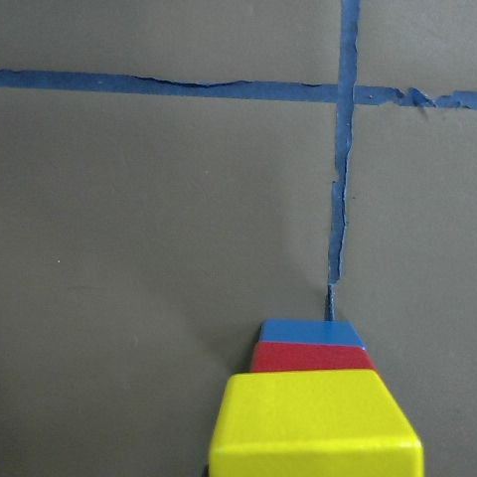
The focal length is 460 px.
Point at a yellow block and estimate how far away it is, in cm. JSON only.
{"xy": [290, 422], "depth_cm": 13.1}
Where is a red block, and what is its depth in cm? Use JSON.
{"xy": [272, 357], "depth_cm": 19.3}
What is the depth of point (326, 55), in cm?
25.1
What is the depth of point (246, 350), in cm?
26.1
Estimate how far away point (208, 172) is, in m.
0.26
